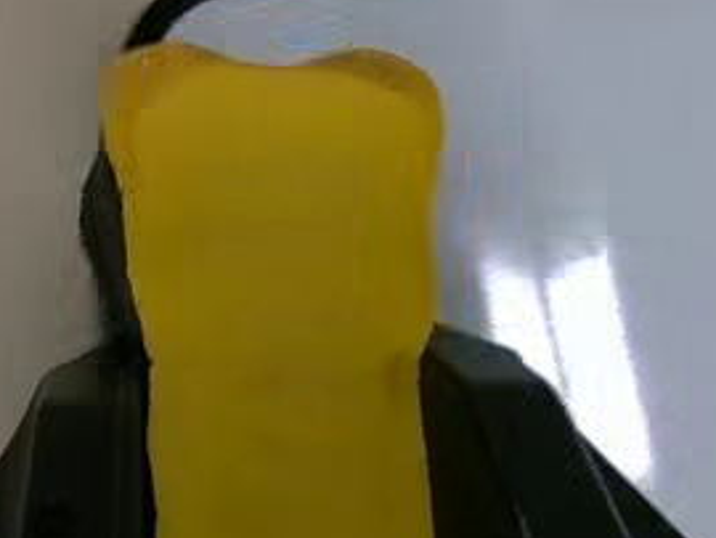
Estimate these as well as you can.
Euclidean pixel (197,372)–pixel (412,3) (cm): 6.1
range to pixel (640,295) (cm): 11.6
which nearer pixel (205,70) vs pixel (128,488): pixel (128,488)
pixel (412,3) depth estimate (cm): 12.8
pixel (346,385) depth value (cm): 8.8
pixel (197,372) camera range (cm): 8.5
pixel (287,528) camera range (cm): 8.2
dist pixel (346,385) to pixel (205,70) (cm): 3.2
